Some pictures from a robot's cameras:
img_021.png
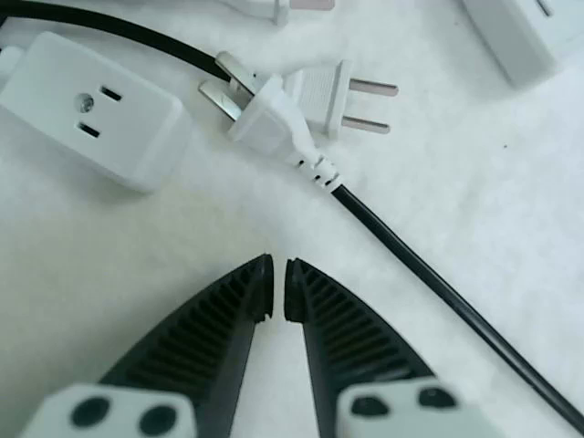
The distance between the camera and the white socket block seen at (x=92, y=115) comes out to 11.3 cm.
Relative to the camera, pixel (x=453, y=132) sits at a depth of 14.4 cm.
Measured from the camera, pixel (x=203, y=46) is 14.0 cm away.
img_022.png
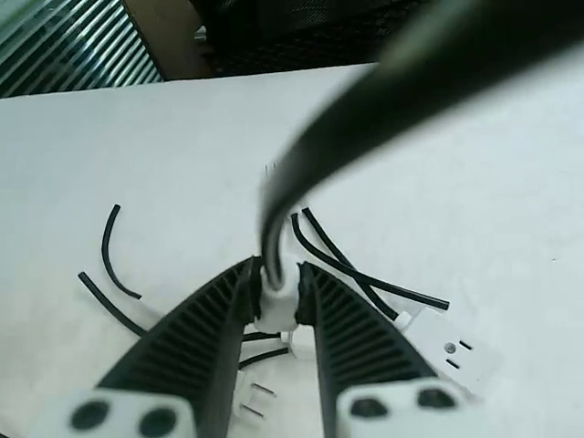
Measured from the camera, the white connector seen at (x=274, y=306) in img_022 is 12.5 cm away.
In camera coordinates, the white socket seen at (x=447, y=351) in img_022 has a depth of 20.3 cm.
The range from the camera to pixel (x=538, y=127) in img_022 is 31.9 cm.
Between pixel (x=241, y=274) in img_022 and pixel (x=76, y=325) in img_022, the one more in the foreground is pixel (x=241, y=274) in img_022.
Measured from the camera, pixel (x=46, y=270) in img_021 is 13.2 cm away.
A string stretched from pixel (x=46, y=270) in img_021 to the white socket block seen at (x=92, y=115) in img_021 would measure 5.4 cm.
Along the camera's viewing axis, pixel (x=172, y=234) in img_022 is 33.2 cm out.
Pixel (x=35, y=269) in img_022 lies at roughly 34.1 cm from the camera.
